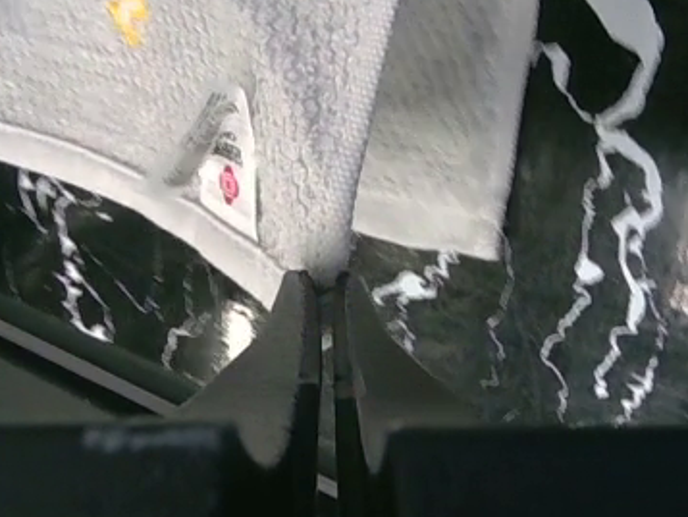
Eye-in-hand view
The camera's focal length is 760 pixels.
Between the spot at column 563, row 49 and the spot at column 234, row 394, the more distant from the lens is the spot at column 563, row 49.
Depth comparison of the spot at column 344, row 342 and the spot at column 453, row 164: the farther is the spot at column 453, row 164.
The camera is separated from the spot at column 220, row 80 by 0.201 m.
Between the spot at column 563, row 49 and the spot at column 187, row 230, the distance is 0.120 m.
